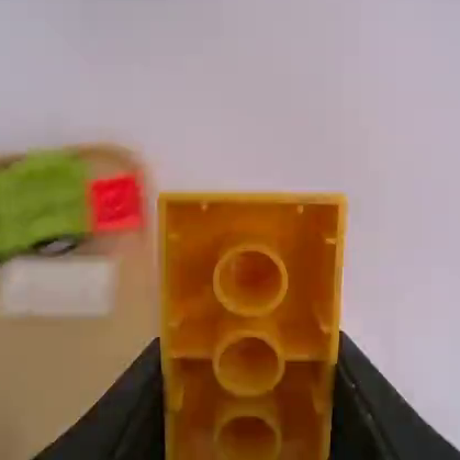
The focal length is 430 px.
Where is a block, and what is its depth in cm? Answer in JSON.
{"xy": [254, 261], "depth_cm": 8.3}
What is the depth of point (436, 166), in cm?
33.2
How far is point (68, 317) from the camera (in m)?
0.267
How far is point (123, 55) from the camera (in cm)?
33.8
